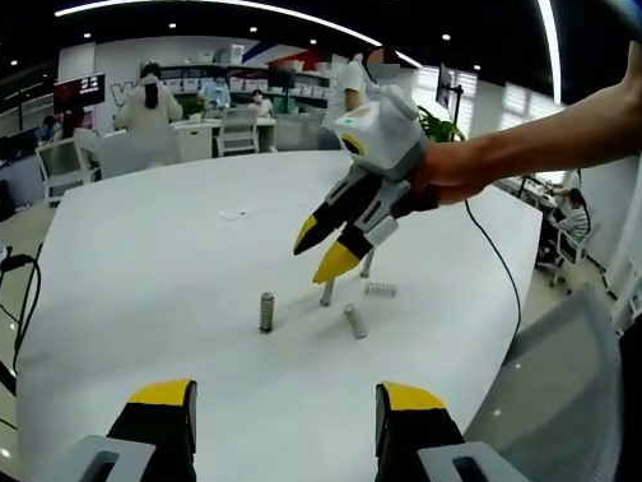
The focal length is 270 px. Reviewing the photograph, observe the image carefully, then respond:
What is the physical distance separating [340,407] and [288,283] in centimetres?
21.1

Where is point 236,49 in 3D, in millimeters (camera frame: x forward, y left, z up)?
(4613, 1696, 4281)

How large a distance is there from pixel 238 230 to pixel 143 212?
0.275 m

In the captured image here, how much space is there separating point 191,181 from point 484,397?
2.997ft

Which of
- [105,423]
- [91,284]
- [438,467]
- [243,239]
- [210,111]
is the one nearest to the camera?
[438,467]

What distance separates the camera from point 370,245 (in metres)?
0.261

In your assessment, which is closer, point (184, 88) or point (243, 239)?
point (243, 239)

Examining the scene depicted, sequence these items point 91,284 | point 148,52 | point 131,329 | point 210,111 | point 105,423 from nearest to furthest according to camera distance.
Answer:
point 105,423 → point 131,329 → point 91,284 → point 210,111 → point 148,52

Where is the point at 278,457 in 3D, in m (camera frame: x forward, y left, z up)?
(0.180, 0.033, -0.191)

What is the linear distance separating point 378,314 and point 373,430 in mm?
179

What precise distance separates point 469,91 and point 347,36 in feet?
9.853

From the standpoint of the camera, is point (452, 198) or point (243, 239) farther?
point (243, 239)

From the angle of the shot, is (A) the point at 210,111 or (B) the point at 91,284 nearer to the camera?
(B) the point at 91,284

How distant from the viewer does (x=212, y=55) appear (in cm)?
442.0

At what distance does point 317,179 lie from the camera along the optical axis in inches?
37.08

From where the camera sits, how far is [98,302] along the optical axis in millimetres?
289

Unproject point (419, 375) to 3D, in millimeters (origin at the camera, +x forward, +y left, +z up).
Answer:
(283, -125, -159)

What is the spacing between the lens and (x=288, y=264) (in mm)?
449

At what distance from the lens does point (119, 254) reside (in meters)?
0.399

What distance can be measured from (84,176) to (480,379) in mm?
2431

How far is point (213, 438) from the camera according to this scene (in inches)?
7.21

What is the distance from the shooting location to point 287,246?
1.645 feet

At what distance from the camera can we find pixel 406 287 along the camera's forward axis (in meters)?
0.441
